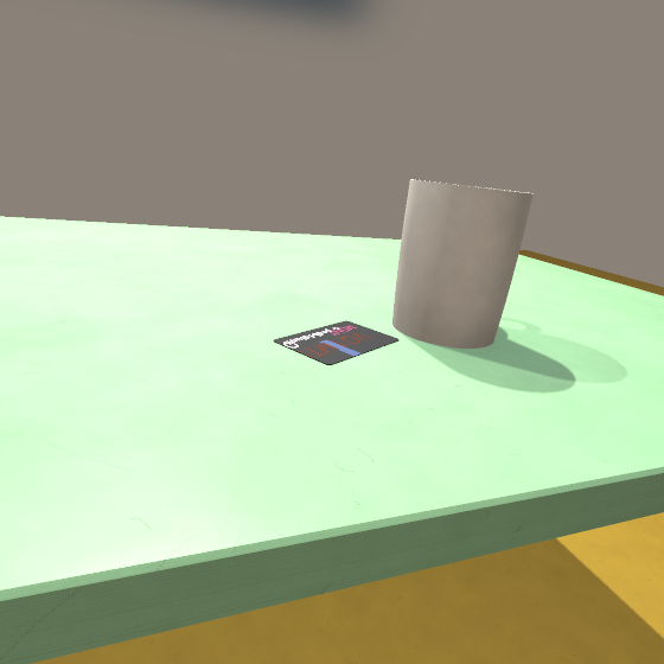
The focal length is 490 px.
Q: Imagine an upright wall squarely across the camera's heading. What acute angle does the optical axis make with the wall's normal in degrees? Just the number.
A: 19
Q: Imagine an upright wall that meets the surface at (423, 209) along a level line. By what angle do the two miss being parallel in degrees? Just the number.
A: 0
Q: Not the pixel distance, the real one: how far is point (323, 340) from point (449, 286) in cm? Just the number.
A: 10.2
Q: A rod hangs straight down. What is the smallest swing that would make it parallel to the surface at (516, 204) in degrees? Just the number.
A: 0
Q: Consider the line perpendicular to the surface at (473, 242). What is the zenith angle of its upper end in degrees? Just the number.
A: 89
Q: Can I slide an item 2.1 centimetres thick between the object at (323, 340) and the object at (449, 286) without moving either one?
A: no
